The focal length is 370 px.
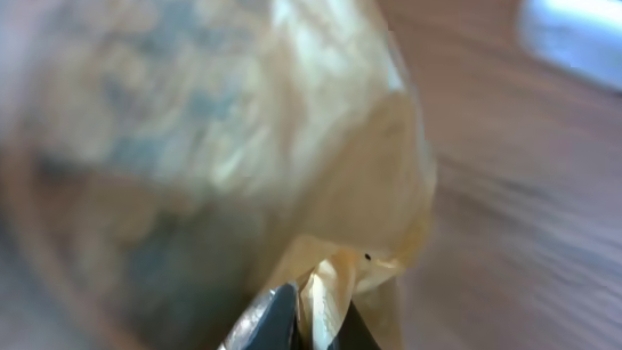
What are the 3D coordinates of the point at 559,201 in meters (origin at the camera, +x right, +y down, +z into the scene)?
(0.181, 0.019, 0.267)

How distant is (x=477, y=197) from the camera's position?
11.71 inches

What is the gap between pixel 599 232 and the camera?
25.0 cm

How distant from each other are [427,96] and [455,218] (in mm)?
118

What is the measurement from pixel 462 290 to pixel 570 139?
13.9cm

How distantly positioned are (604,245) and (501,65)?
162mm

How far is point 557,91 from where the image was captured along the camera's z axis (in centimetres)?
28.8

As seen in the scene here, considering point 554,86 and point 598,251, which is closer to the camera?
point 598,251

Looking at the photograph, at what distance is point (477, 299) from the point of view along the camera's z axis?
10.92 inches

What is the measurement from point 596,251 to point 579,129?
0.294 feet

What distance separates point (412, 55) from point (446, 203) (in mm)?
155

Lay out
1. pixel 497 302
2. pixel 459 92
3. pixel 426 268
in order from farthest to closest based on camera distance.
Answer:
pixel 459 92
pixel 426 268
pixel 497 302

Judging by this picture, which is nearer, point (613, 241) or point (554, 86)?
point (613, 241)

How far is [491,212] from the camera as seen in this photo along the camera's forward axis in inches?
11.37

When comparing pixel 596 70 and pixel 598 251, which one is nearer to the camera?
pixel 598 251

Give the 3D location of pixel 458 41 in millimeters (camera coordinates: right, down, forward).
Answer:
(139, -127, 344)

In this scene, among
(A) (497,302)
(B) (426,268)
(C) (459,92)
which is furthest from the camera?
(C) (459,92)

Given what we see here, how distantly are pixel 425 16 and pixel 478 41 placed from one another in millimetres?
66

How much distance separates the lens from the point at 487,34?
1.088 ft

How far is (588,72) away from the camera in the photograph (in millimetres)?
280

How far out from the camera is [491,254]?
0.921 ft

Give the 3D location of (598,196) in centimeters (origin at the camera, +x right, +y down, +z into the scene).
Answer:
(20.1, 1.5, 25.6)

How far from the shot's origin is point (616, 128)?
0.857 ft
